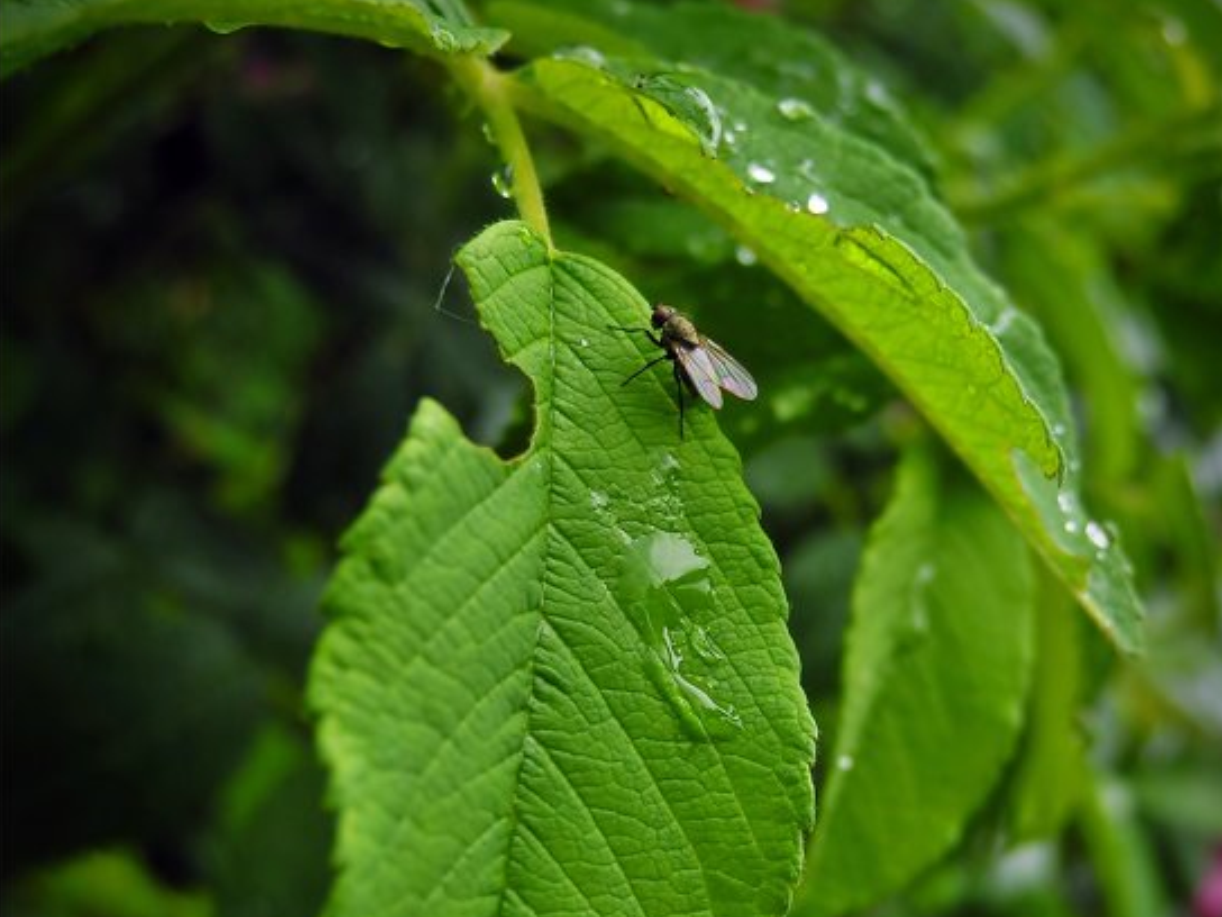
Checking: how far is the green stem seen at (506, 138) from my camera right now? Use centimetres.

13 cm.

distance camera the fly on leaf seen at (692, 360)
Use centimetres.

12 cm.

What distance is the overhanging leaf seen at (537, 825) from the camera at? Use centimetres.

11 cm.

